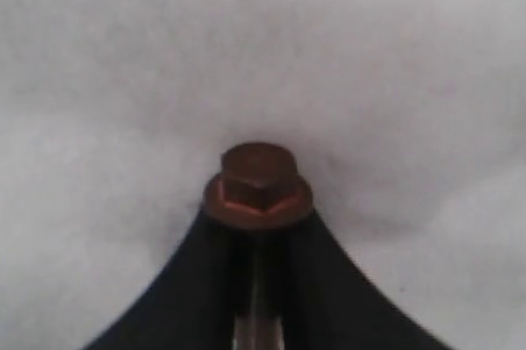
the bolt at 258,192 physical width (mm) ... 20
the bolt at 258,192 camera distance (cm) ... 10
